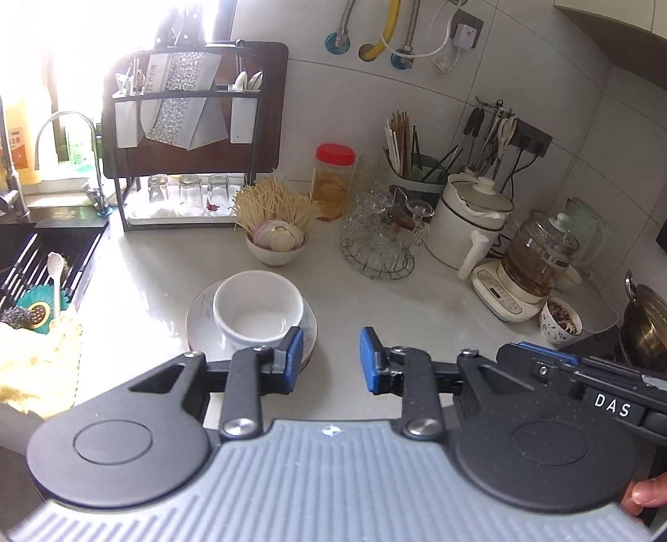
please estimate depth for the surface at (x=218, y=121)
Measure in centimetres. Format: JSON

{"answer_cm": 52}

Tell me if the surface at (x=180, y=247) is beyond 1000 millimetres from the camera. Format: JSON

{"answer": false}

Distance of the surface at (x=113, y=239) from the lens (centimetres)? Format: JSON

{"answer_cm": 55}

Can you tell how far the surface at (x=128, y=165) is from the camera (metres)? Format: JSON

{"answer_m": 0.56}

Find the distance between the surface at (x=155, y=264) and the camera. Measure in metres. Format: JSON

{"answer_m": 0.53}

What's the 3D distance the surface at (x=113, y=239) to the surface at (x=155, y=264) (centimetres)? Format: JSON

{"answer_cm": 14}

